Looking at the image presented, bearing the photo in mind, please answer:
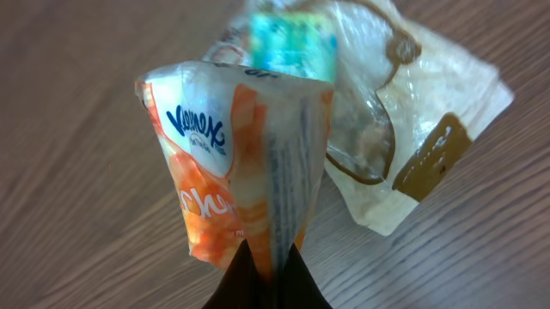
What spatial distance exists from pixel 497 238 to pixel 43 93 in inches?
18.02

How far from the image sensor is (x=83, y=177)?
0.955 feet

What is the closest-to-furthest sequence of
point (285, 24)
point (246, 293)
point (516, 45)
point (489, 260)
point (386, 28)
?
point (246, 293), point (285, 24), point (386, 28), point (516, 45), point (489, 260)

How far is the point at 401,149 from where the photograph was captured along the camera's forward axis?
206 millimetres

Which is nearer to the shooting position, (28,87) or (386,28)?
(386,28)

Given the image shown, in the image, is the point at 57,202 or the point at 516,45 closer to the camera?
the point at 516,45

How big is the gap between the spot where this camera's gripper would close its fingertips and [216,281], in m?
0.229

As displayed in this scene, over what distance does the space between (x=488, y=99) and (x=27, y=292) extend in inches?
20.12

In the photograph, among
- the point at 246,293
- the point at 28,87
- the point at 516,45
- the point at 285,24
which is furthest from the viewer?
the point at 28,87

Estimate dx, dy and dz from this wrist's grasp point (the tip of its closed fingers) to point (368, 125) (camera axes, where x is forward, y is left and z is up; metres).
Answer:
(0.113, -0.071, 0.055)

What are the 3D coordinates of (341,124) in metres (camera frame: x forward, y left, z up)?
(0.208, -0.051, 0.022)

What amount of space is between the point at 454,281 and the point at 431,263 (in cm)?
2.7

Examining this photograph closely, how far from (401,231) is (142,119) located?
270 mm

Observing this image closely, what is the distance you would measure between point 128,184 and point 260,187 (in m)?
0.265

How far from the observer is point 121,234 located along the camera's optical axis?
0.974ft

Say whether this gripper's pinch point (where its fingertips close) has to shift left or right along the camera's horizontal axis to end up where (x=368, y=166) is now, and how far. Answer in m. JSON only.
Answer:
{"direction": "right", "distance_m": 0.073}

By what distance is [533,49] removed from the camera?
221 millimetres

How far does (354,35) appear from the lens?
0.643 ft

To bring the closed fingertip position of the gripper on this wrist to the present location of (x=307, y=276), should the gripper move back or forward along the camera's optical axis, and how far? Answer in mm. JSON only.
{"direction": "back", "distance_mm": 27}

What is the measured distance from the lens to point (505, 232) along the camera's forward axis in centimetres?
24.6

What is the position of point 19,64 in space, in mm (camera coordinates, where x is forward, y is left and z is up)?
(279, 256, 89)

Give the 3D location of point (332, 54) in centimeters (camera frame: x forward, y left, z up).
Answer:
(16.2, -3.5, 5.7)

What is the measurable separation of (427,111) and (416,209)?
0.100 meters

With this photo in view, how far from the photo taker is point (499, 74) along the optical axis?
0.743 feet

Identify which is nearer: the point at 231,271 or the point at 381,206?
the point at 231,271

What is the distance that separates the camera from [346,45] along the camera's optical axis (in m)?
0.197

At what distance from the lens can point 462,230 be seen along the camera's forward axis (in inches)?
9.86
